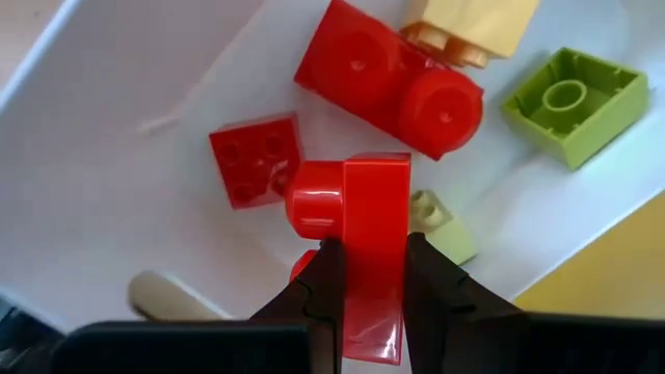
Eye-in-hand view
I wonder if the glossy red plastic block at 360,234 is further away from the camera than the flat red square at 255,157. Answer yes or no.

no

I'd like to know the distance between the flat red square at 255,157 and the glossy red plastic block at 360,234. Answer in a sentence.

The direct distance between the flat red square at 255,157 and the glossy red plastic block at 360,234 works out to 5.6 cm.

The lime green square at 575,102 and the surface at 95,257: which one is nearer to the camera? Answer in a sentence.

Looking at the lime green square at 575,102 and the surface at 95,257, the camera sits closer to the lime green square at 575,102.

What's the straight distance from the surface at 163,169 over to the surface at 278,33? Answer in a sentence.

The direct distance between the surface at 163,169 and the surface at 278,33 works out to 7.7 cm.

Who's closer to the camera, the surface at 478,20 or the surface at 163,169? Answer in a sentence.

The surface at 478,20 and the surface at 163,169 differ in depth, and the closer of them is the surface at 478,20.

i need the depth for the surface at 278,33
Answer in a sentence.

The range from the camera to the surface at 278,33 is 13.1 cm.

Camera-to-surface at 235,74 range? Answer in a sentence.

The distance between the lens and the surface at 235,74 is 13.5 cm.

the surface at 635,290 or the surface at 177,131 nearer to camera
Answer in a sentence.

Of the surface at 635,290 and the surface at 177,131, the lower depth value goes to the surface at 177,131.

